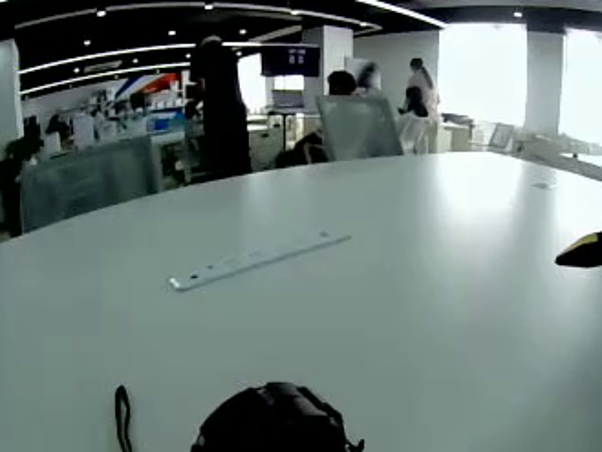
Operator: Please report the distance between the lens and the surface at (231, 17).
Robot: about 20.7 ft
Operator: I need to know: is the surface at (553, 337) nearer the camera than the surface at (538, 33) is?
Robot: yes
Operator: Estimate the camera's range to the surface at (399, 85).
Robot: about 21.8 ft
Operator: Looking at this photo, what's the depth of the surface at (551, 68)?
Robot: about 14.6 ft
Operator: Calculate the distance from the surface at (577, 21) to the surface at (553, 337).
Robot: about 19.7 ft
